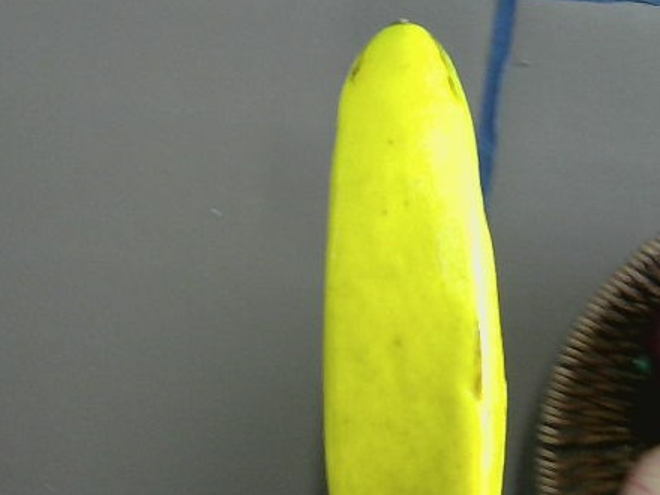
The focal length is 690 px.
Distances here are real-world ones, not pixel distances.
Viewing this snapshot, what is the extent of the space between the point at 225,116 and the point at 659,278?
0.231 metres

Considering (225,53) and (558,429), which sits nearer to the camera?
(558,429)

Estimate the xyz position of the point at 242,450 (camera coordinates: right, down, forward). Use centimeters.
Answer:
(-4.6, 10.6, 37.2)

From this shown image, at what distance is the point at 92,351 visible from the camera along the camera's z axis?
1.308ft

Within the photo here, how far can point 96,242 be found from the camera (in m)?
0.399

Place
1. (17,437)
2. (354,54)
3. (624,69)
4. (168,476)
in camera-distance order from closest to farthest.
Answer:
(624,69), (354,54), (168,476), (17,437)

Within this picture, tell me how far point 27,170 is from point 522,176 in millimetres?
283

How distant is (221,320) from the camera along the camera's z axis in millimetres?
377

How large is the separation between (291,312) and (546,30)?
19.1 centimetres

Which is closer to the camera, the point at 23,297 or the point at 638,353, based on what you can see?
the point at 638,353

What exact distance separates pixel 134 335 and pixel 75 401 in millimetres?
52

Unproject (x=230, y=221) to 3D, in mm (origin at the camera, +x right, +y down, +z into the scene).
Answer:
(-54, -14, 376)

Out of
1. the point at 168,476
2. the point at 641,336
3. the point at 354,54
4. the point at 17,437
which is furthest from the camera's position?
the point at 17,437

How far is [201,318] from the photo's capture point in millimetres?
380

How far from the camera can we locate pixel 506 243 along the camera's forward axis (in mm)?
335

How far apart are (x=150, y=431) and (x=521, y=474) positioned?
19.6 centimetres

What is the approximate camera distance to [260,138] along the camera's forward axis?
14.64 inches

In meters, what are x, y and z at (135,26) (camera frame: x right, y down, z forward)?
(-0.111, -0.127, 0.395)

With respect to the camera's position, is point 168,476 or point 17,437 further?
point 17,437

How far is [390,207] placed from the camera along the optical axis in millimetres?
131

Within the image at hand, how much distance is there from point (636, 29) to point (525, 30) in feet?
0.168

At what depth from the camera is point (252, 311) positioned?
372mm

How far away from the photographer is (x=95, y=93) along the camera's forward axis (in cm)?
40.1
